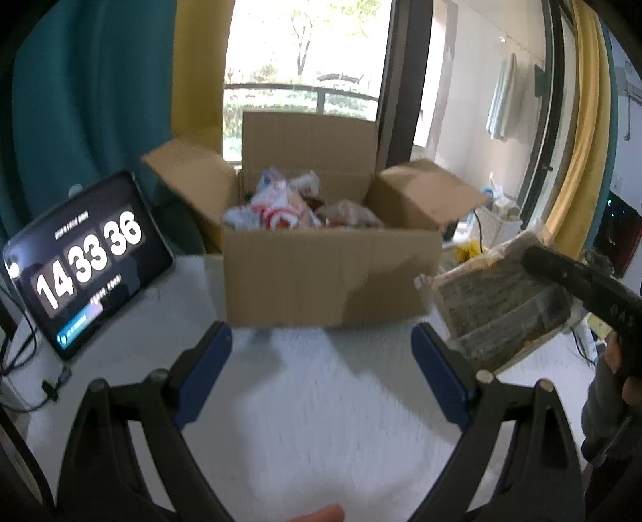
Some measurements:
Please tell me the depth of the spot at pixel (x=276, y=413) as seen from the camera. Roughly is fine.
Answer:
About 21 cm.
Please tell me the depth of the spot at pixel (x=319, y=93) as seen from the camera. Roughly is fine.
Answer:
About 156 cm.
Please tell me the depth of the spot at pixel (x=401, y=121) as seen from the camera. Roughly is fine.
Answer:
About 43 cm.
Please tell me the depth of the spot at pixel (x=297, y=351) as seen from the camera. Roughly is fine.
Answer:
About 28 cm.
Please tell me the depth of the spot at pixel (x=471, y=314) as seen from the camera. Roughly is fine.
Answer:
About 15 cm.
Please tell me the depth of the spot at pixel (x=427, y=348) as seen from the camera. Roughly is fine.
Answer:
About 9 cm.
